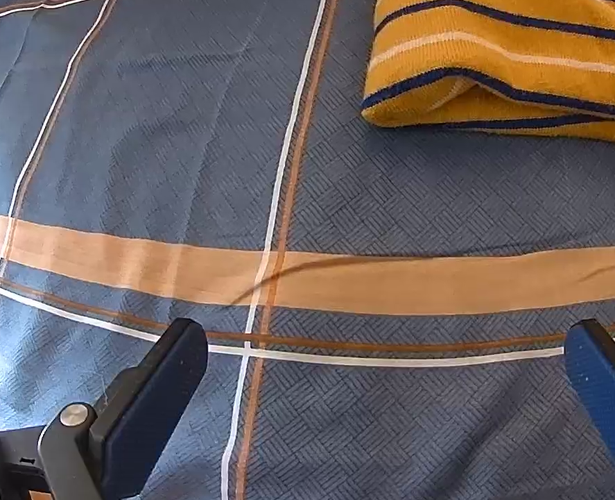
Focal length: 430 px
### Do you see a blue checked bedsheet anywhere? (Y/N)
Y

